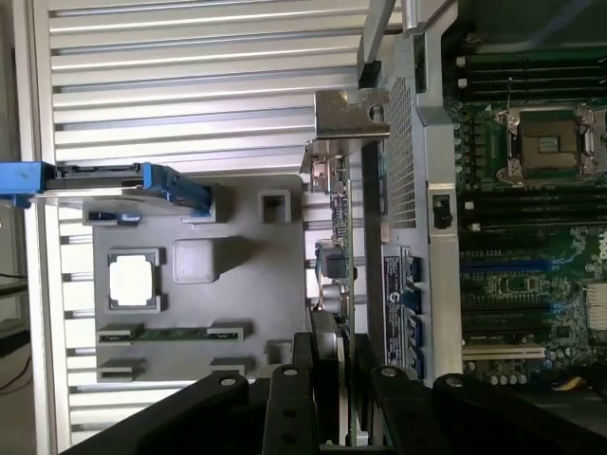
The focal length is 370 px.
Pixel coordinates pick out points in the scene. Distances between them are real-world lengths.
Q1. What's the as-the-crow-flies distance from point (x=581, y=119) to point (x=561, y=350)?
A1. 22.2 cm.

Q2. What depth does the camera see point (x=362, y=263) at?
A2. 37.8 cm.

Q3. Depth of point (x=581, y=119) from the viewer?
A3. 35.2 cm.

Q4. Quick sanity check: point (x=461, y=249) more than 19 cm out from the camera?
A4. Yes.

